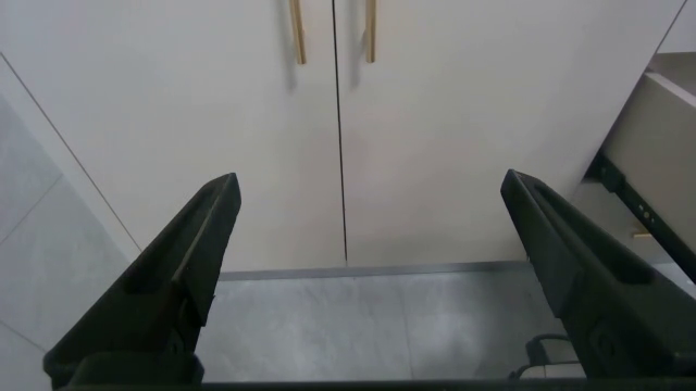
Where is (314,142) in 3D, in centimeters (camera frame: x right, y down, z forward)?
(-5.0, -8.8, 54.9)

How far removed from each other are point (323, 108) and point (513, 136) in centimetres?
30.0

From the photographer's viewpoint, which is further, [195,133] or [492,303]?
[492,303]

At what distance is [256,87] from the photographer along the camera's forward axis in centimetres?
48.1

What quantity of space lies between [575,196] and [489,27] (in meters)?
0.387

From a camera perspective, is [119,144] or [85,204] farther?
[85,204]

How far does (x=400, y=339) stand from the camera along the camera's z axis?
778mm

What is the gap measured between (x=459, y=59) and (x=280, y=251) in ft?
1.599

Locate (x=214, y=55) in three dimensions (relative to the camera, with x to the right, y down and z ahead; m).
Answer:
(-0.167, -0.182, 0.448)

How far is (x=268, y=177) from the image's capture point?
594mm

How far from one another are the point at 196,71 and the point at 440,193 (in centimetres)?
43.4

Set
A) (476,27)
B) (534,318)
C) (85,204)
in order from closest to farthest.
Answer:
(476,27) → (85,204) → (534,318)

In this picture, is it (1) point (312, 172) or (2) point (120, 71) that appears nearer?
(2) point (120, 71)

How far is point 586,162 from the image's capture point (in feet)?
1.970

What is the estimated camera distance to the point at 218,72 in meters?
0.463

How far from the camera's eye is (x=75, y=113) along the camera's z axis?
1.615 feet

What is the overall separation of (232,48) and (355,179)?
10.76 inches

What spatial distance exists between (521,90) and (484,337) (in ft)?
1.753

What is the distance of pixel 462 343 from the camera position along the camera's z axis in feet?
2.521

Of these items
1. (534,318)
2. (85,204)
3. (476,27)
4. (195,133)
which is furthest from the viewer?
(534,318)

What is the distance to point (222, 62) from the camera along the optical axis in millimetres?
454

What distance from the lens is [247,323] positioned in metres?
0.806

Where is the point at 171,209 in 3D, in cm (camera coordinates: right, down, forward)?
(-31.3, 1.6, 63.3)
